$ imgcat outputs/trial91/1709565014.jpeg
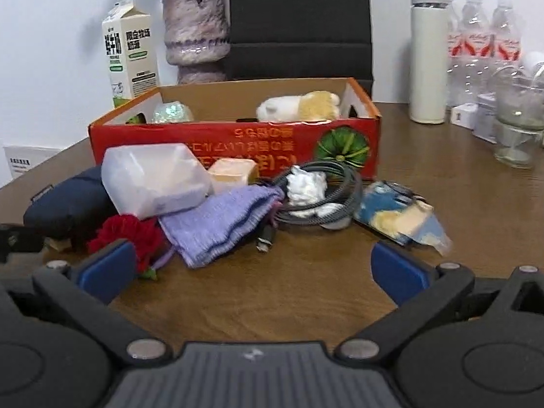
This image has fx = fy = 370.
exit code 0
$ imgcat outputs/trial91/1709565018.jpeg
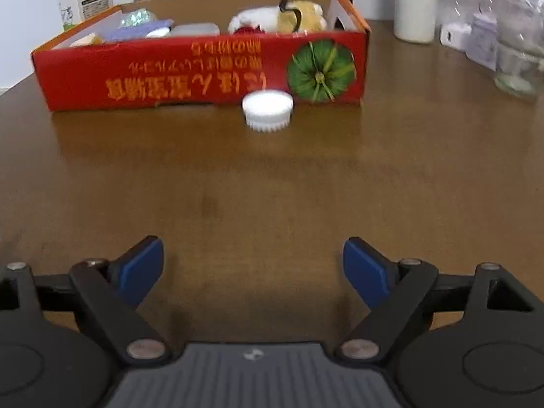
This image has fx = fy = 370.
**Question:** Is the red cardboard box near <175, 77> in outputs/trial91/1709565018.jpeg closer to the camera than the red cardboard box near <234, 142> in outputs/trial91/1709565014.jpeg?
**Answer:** yes

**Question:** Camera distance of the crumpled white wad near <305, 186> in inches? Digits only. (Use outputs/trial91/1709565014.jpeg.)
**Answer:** 12.2

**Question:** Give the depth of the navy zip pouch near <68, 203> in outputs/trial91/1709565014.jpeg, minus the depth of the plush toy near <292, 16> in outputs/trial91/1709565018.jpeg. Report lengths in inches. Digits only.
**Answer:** -4.6

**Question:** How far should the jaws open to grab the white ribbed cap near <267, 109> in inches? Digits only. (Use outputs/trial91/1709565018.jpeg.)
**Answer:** 1.5

